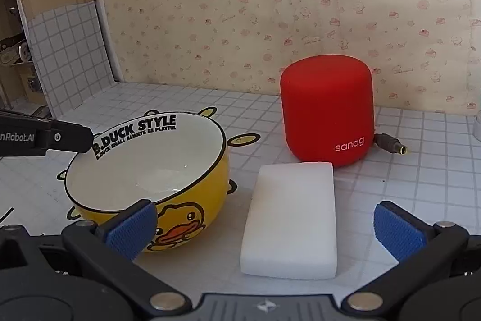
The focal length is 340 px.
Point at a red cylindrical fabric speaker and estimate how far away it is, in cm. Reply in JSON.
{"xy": [328, 111], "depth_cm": 25.1}
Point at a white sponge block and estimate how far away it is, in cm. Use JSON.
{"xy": [290, 231], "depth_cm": 20.2}
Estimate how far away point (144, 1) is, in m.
0.43
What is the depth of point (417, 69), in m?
0.33
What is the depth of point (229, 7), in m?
0.39
